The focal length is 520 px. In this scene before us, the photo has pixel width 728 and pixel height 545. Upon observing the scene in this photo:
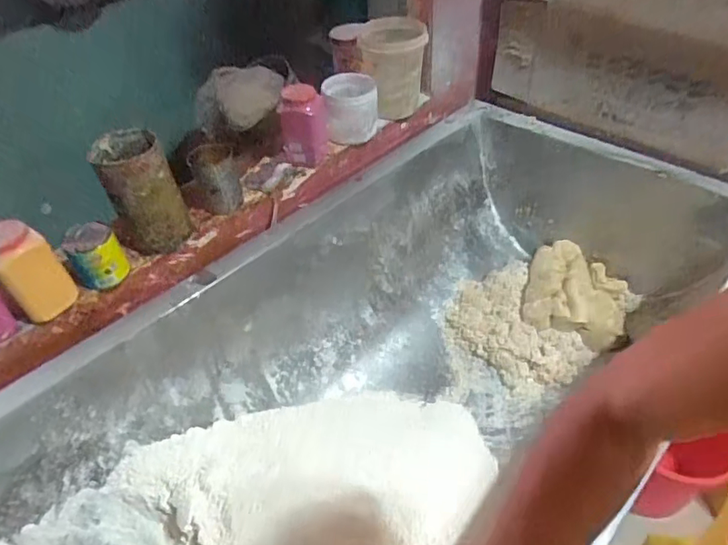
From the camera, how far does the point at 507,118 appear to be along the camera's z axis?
1.19 meters

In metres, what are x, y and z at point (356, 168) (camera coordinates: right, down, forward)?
(-0.016, -0.213, 1.061)

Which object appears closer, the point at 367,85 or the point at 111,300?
the point at 111,300

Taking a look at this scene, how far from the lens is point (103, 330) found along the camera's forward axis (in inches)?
32.27

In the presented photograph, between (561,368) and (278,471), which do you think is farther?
(561,368)

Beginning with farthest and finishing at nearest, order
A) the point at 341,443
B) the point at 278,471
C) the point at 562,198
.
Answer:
the point at 562,198 → the point at 341,443 → the point at 278,471

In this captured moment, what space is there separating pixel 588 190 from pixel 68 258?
1.05 metres

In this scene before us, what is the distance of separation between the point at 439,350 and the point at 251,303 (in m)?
0.45

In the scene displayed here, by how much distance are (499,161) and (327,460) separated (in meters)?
0.79

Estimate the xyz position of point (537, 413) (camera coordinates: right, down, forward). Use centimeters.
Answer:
(34.3, 27.7, 101.8)

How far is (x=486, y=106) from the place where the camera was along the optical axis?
4.095ft

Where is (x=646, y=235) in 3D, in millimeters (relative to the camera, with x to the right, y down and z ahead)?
(620, -81, 1133)

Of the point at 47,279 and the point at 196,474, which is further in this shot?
the point at 196,474

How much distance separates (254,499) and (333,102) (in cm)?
72.9

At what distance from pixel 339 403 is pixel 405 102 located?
0.67 m

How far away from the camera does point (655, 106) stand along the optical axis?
3.167ft

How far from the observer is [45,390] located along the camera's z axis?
734 mm

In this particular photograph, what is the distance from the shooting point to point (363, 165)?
106.8 centimetres

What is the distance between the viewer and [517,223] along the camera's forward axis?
4.284 ft

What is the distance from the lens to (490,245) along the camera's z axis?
1303 millimetres

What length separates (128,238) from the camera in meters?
0.84

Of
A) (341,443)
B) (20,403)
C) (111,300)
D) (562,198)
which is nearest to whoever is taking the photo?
(20,403)

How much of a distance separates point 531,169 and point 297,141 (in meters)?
0.57
